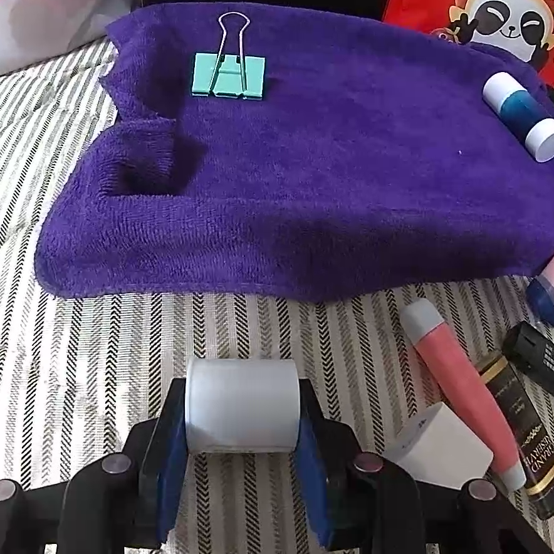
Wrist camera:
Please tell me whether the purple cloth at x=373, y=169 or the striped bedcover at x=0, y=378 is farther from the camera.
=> The purple cloth lies farther out.
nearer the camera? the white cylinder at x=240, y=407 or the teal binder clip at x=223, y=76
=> The white cylinder is the nearer one.
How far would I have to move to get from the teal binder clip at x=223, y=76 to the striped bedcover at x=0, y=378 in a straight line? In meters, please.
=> Around 0.192 m, point to point.
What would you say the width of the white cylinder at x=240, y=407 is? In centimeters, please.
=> My estimate is 3.1 cm.
